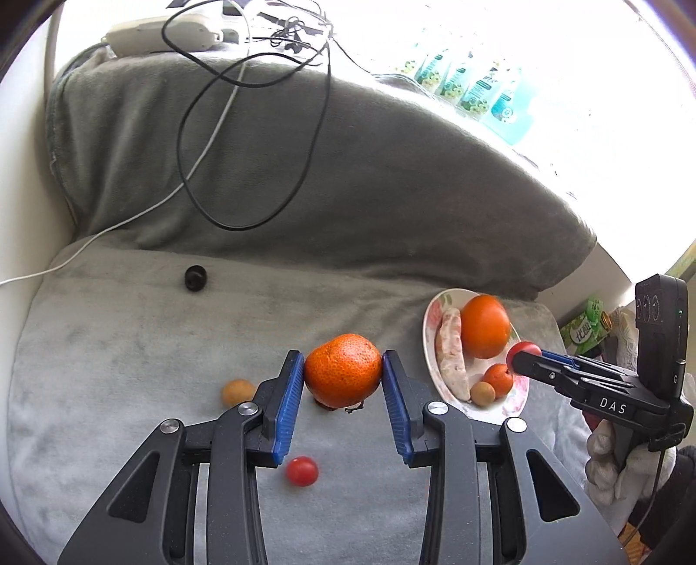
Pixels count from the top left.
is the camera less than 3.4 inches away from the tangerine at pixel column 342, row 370 no
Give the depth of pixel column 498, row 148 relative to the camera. around 9.0 inches
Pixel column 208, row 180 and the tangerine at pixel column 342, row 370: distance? around 8.8 inches
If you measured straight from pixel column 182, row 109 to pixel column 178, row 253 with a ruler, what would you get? around 6.6 inches
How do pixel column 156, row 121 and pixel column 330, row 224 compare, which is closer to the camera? pixel column 156, row 121
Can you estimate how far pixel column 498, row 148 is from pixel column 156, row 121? around 13.4 inches
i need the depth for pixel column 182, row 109 around 6.1 inches
